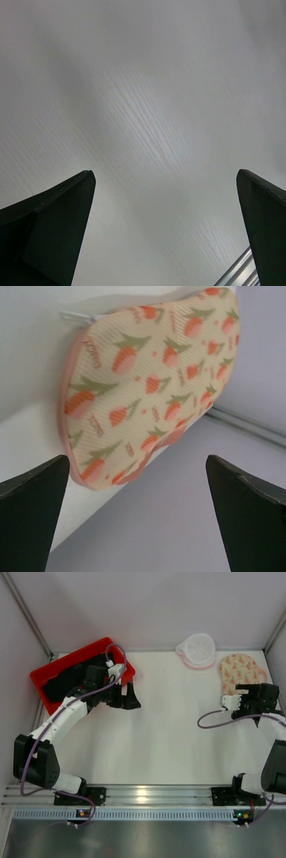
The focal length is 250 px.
The distance of the table seen at (147,106) from the point at (23,84) is about 0.135 metres.
distance from the point at (75,5) to the point at (13,232) is roughly 0.258 metres
The distance of the point at (123,198) from the point at (3,96) is about 0.166 metres.
